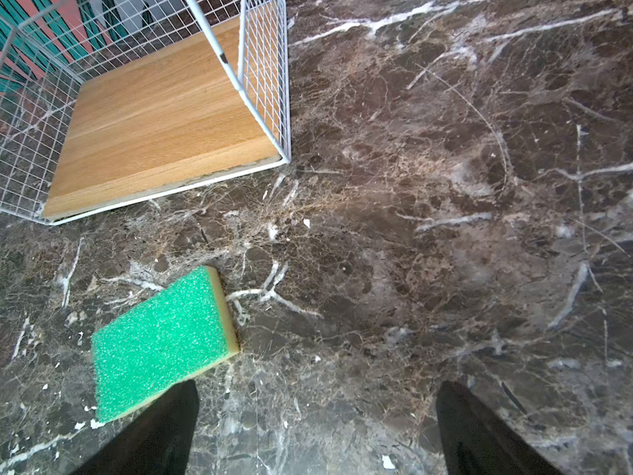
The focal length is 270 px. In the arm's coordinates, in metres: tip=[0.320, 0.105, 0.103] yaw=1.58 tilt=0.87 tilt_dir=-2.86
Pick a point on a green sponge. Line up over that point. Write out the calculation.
Green sponge: pixel (162, 337)
Where the gripper would land: (355, 377)
Offset right in the picture: about -0.144 m
Offset up in the picture: about 0.025 m
Picture right, in the arm's axes = (cos(yaw), sin(yaw)) = (cos(1.58), sin(1.58)) = (-0.009, 1.000)
Picture up, in the arm's axes = (-sin(yaw), cos(yaw)) = (-1.000, -0.009)
Move = offset right * picture right + offset up * picture up = -0.144 * (-0.009, 1.000) + 0.025 * (-1.000, -0.009) = (-0.024, -0.144) m
New position = tip + move = (0.320, 0.105) + (-0.024, -0.144) = (0.296, -0.039) m
Distance to move = sqrt((-0.024)^2 + (-0.144)^2) = 0.146 m
Lined up before moving (within 0.02 m)? 0.146 >= 0.02, so no
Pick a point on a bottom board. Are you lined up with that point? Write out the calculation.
Bottom board: pixel (160, 119)
Where the gripper would land: (355, 377)
Offset right in the picture: about -0.192 m
Offset up in the picture: about 0.237 m
Picture right, in the arm's axes = (cos(yaw), sin(yaw)) = (cos(1.58), sin(1.58)) = (-0.009, 1.000)
Picture up, in the arm's axes = (-sin(yaw), cos(yaw)) = (-1.000, -0.009)
Move = offset right * picture right + offset up * picture up = -0.192 * (-0.009, 1.000) + 0.237 * (-1.000, -0.009) = (-0.235, -0.194) m
New position = tip + move = (0.320, 0.105) + (-0.235, -0.194) = (0.085, -0.089) m
Distance to move = sqrt((-0.235)^2 + (-0.194)^2) = 0.305 m
Lined up (within 0.02 m)? 0.305 >= 0.02, so no
